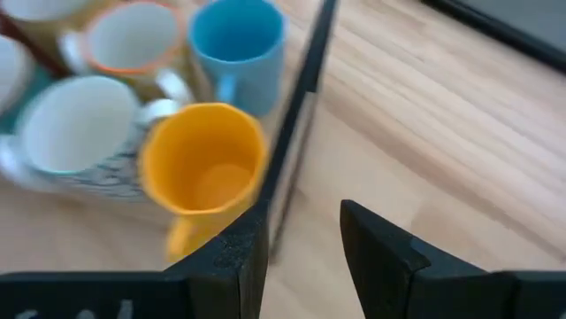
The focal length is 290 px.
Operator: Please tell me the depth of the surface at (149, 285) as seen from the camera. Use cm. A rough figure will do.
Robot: Roughly 3 centimeters from the viewpoint.
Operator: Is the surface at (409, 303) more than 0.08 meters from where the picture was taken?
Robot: no
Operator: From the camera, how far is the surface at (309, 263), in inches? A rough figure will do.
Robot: About 12 inches from the camera.
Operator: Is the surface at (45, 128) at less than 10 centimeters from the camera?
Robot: no
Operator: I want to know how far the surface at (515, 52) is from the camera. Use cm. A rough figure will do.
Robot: The surface at (515, 52) sits about 43 centimeters away.
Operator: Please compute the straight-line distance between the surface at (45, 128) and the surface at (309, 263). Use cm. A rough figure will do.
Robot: Around 26 centimeters, point to point.
